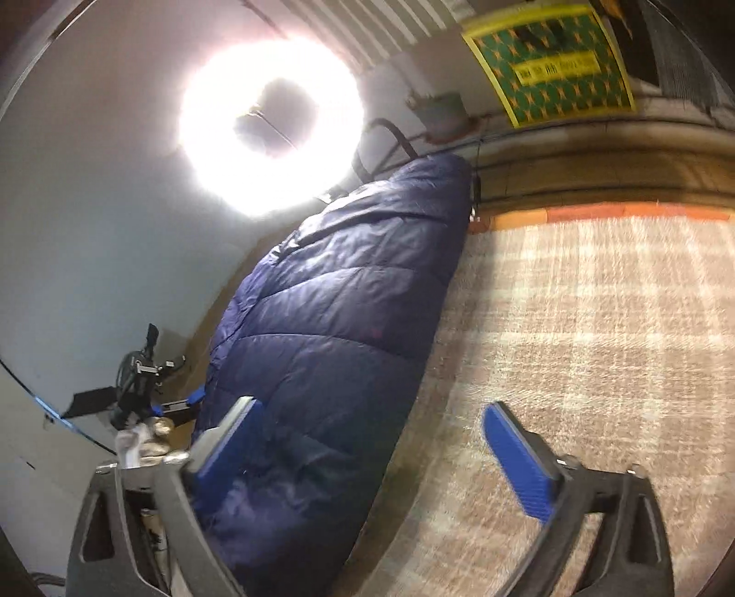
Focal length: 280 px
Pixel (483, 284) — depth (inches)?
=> 8.5 in
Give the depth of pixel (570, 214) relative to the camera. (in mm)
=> 191 mm
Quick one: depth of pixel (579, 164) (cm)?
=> 57.7 cm
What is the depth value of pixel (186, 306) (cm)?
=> 203.8 cm
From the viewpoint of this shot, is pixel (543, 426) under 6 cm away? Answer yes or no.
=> No
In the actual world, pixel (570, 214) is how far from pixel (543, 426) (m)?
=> 0.184 m
